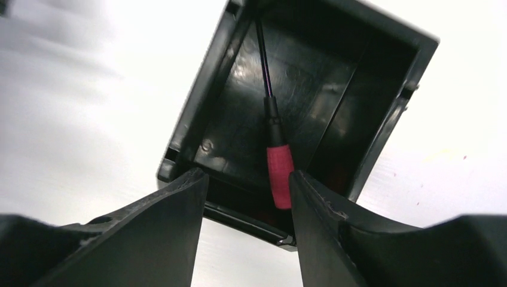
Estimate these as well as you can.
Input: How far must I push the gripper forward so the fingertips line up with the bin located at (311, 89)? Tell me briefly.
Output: About 9.0 cm along the axis.
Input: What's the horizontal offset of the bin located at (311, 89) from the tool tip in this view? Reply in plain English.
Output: 5.2 cm right to line up with the bin located at (311, 89).
